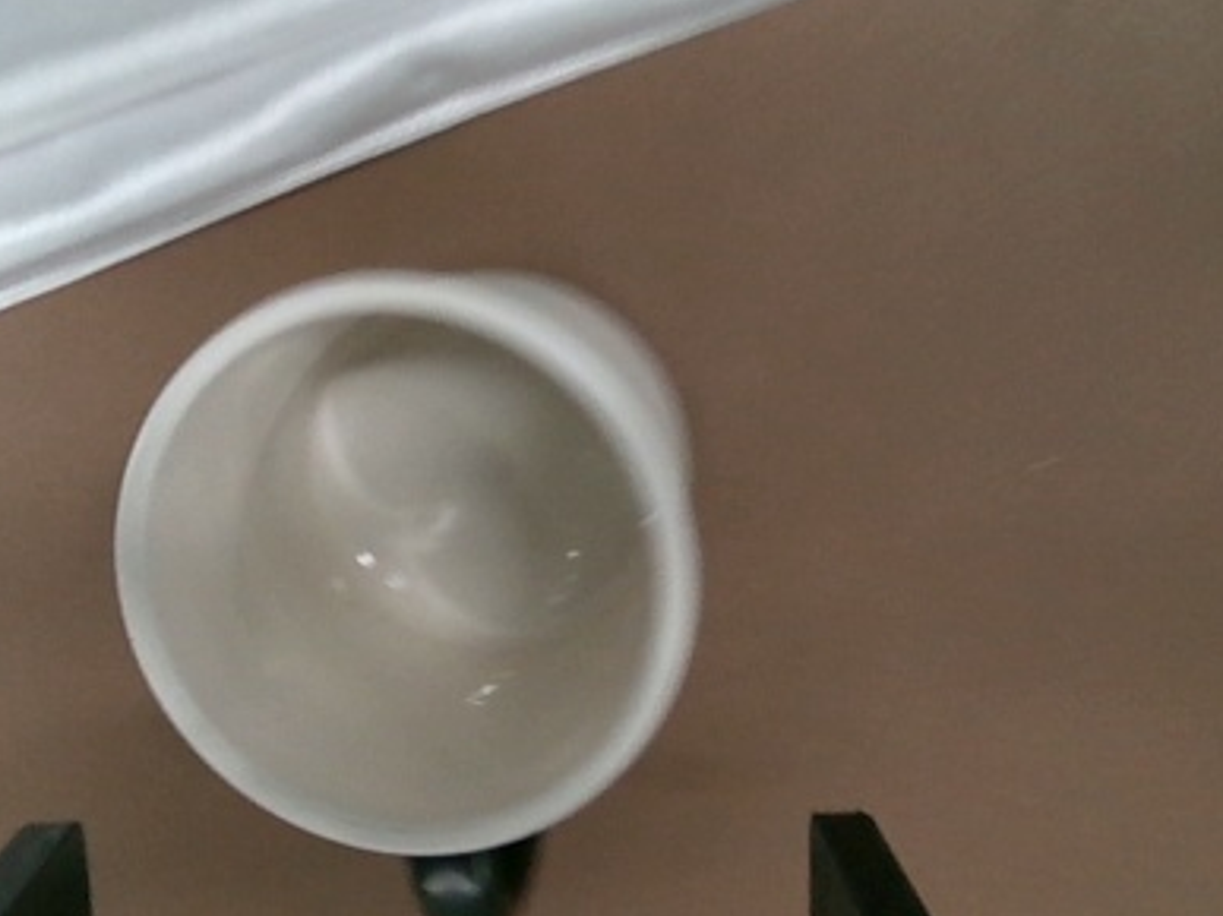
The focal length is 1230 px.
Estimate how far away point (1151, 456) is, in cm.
25.6
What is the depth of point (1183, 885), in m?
0.268
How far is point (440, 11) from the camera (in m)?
0.252
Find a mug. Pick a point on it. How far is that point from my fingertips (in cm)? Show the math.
Where the fingertips would meet: pixel (454, 835), depth ≈ 16.4 cm
Mug: pixel (409, 557), depth ≈ 27.9 cm
Forward = object depth - fingertip depth = 27.9 - 16.4 = 11.5 cm
Right of the fingertips ≈ -1.8 cm
Down from the fingertips ≈ -2.2 cm
Total distance = √(forward² + right² + down²) = √(11.5² + (-1.8)² + (-2.2)²) = 11.8 cm
